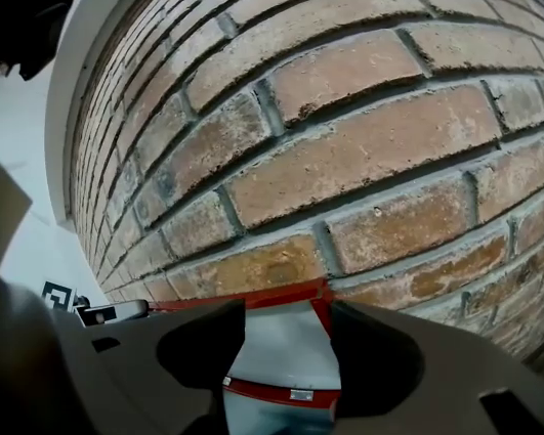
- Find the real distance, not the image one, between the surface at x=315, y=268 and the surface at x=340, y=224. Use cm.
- 4.1cm
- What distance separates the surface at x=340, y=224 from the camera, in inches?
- 3.9in
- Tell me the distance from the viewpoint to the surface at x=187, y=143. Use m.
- 0.131m
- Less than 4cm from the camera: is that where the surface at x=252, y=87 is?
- No
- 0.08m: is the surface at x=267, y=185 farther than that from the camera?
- Yes
